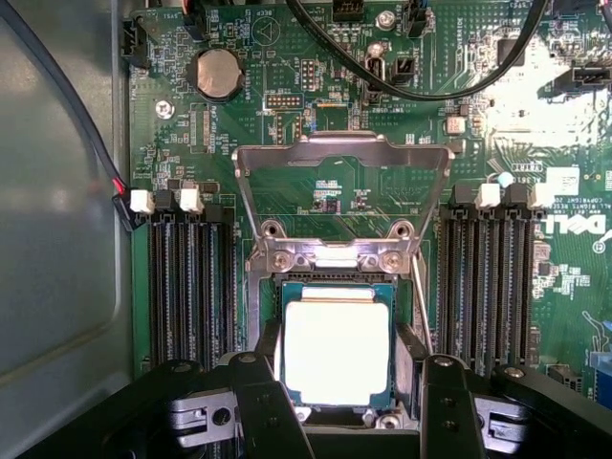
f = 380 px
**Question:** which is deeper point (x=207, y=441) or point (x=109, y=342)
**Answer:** Point (x=109, y=342).

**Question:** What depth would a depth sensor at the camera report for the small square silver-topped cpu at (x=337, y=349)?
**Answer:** 14.8 cm.

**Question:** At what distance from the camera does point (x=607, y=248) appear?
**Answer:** 15.9 cm.

